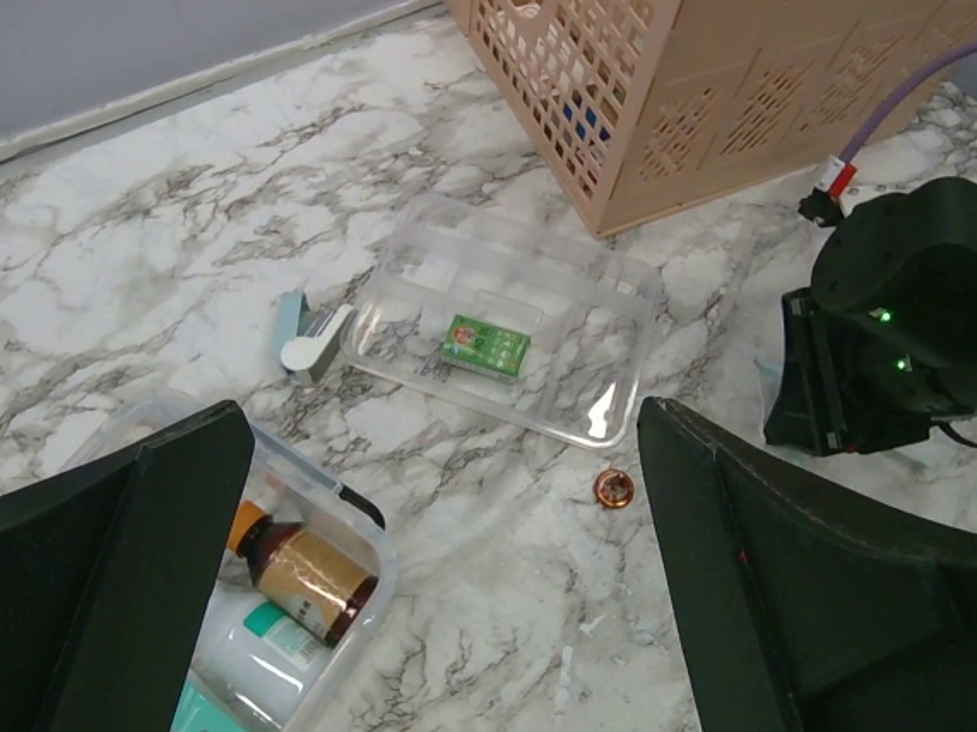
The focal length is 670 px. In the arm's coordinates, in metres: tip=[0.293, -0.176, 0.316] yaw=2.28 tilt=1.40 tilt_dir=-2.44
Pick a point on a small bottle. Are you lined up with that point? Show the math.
Small bottle: at (295, 568)
Going straight down, the gripper lands at: (431, 607)
Error right in the image ≈ -0.077 m
Error up in the image ≈ 0.013 m
Image right, in the arm's axes = (cos(yaw), sin(yaw)) = (cos(2.28), sin(2.28)) = (-0.651, 0.759)
Image up, in the arm's axes = (-sin(yaw), cos(yaw)) = (-0.759, -0.651)
Move = error right × image right + error up × image up = -0.077 × (-0.651, 0.759) + 0.013 × (-0.759, -0.651) = (0.040, -0.067) m
New position = tip + move = (0.293, -0.176) + (0.040, -0.067) = (0.333, -0.243) m
Distance to move = √(0.040² + (-0.067)²) = 0.078 m
Lined up (within 0.02 m)? 0.078 ≥ 0.02, so no
